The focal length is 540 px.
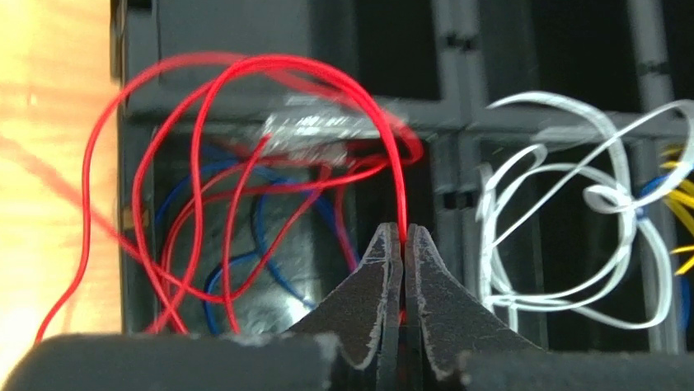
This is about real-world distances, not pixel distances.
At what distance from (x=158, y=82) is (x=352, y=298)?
0.344 feet

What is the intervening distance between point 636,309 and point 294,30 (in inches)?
8.76

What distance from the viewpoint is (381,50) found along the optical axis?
25.3 centimetres

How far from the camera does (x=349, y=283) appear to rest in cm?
10.3

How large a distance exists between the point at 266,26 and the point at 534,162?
0.153 metres

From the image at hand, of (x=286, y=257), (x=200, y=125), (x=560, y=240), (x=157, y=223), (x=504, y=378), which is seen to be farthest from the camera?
(x=560, y=240)

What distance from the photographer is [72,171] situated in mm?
233

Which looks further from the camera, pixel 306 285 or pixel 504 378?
pixel 306 285

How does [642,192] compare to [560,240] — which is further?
[560,240]

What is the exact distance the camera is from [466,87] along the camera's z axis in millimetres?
208

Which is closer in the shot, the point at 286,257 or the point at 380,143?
the point at 380,143

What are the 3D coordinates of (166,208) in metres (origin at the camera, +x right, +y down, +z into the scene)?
(-0.076, 0.005, 0.238)

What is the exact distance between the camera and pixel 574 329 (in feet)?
0.969

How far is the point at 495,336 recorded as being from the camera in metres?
0.075

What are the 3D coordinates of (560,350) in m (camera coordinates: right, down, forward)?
(0.127, 0.092, 0.309)

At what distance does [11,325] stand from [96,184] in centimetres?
6.1

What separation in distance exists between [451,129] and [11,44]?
0.180 metres

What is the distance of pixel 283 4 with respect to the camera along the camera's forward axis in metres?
0.270

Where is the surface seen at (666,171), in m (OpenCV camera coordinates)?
(0.171, -0.013, 0.268)

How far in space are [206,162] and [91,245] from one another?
57 millimetres

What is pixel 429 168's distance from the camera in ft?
0.688

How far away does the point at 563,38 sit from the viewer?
299mm

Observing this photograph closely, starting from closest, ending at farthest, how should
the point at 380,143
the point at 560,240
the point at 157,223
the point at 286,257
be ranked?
the point at 380,143 → the point at 157,223 → the point at 286,257 → the point at 560,240
